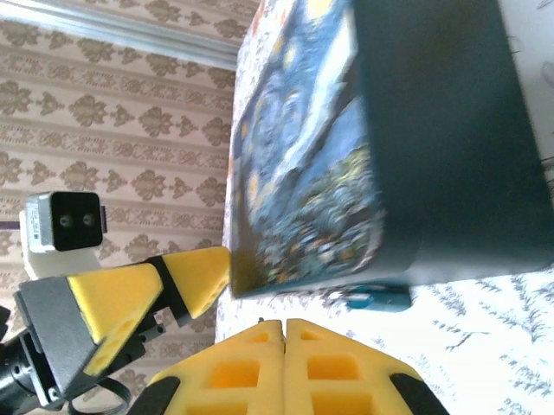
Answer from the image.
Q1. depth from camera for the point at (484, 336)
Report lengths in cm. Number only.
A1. 13.2

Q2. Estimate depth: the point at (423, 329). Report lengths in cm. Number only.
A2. 16.3

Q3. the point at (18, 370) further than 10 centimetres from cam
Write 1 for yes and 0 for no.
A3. 1

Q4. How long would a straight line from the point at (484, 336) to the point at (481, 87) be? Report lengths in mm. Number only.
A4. 95

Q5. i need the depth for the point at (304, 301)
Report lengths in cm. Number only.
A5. 29.3

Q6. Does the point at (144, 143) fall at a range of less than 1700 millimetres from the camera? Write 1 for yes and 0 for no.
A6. 1

